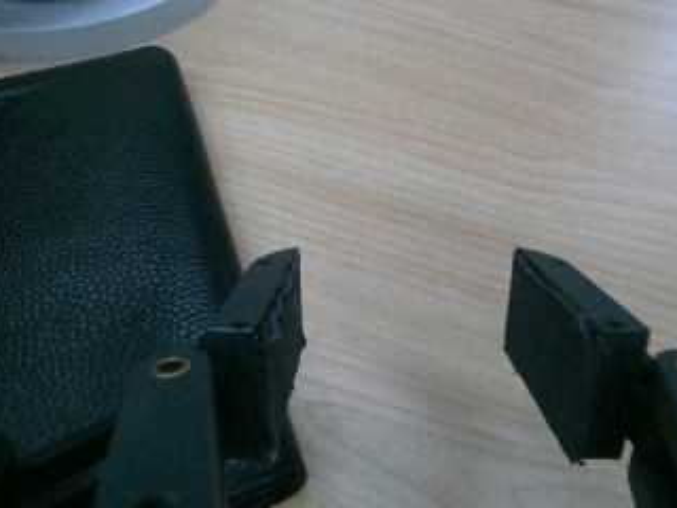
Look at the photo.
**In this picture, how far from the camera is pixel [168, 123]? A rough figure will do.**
18 centimetres

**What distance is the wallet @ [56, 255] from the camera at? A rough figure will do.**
14 centimetres

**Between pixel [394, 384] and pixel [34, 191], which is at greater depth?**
pixel [34, 191]

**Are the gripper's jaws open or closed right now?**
The gripper is open, with a clear gap between its two jaws.

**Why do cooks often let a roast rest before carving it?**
Resting helps the meat hold on to its juices when it's sliced.

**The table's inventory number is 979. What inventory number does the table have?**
979

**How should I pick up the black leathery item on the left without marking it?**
Grip it gently by its edges so the textured surface doesn't get scratched or dented.

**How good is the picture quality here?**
It's evenly lit and clear enough to make out the main shapes, though a little soft and grainy.

